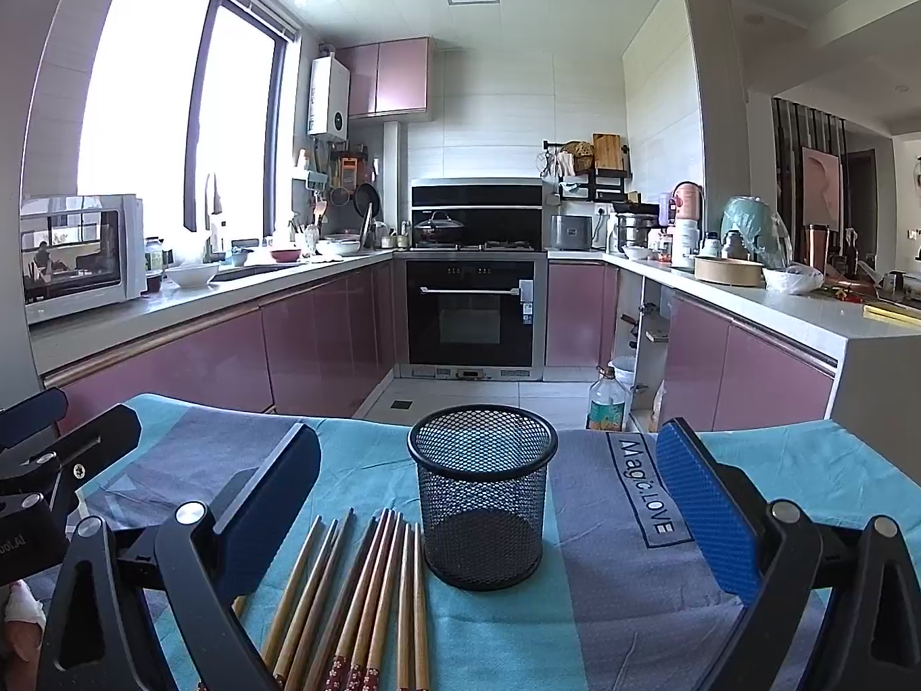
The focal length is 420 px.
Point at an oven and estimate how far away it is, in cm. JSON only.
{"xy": [474, 308], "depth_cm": 244.5}
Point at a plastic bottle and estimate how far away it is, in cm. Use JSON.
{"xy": [605, 394], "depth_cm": 175.8}
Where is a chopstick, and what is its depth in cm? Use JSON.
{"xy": [308, 638], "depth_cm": 16.3}
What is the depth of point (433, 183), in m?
2.728
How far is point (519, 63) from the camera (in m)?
2.612
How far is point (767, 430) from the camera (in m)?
0.385
